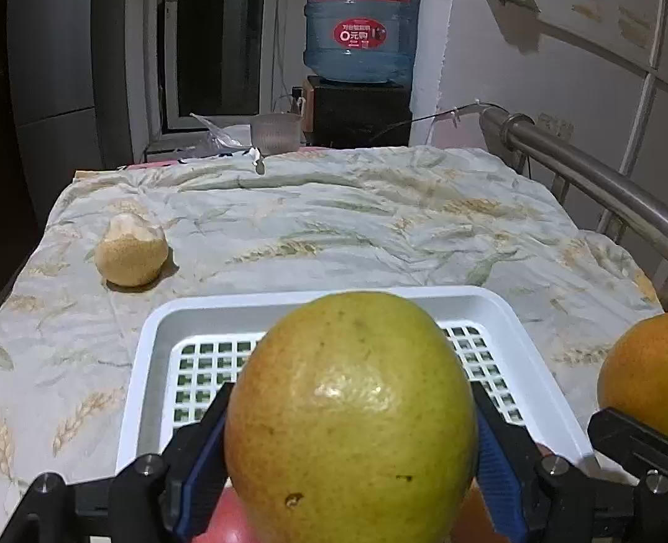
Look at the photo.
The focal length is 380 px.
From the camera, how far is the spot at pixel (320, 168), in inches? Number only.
21.3
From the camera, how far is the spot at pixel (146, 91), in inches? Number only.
77.9
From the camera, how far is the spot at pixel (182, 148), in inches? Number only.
83.4
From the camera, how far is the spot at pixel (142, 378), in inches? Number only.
9.4
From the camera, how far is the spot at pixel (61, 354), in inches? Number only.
11.0
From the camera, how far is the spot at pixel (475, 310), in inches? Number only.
13.4
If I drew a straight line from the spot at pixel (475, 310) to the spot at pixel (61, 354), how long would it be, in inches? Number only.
15.3
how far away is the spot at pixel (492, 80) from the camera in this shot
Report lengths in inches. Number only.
27.9
